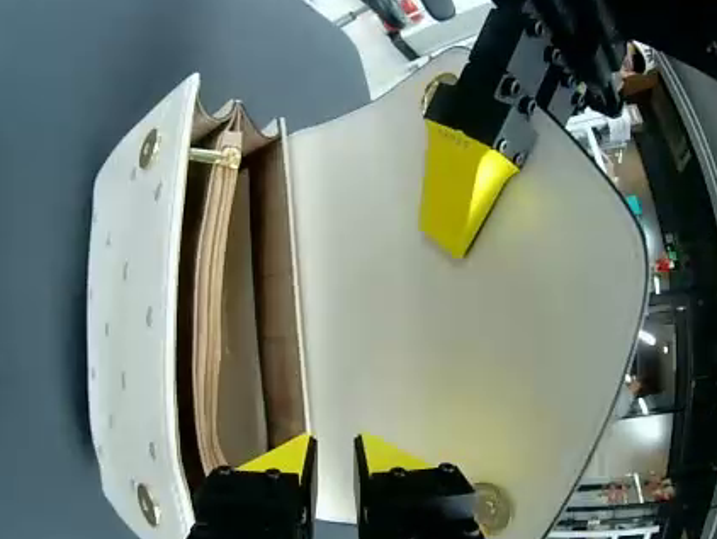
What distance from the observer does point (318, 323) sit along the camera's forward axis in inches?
6.21

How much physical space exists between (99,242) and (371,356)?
0.522 ft

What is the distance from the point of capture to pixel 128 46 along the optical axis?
0.23 metres

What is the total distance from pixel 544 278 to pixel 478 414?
49 millimetres

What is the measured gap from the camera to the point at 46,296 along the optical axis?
0.16 metres

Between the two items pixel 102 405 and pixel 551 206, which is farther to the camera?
pixel 102 405

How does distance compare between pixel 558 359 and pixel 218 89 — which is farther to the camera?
pixel 218 89

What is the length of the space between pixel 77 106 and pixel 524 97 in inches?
11.27

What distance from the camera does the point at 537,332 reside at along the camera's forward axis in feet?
0.32

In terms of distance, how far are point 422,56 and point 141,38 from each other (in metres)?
3.57

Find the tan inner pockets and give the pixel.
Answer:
(228,339)

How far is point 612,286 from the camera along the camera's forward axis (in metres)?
0.08

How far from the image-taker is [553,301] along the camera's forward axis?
0.10m

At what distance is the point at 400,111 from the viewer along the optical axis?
13.8cm

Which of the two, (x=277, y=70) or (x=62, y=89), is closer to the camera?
(x=62, y=89)

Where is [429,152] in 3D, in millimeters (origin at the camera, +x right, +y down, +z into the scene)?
(22, -37, 108)

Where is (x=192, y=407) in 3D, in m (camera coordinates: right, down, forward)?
(-0.061, 0.050, 0.116)

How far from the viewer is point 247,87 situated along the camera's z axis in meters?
0.34
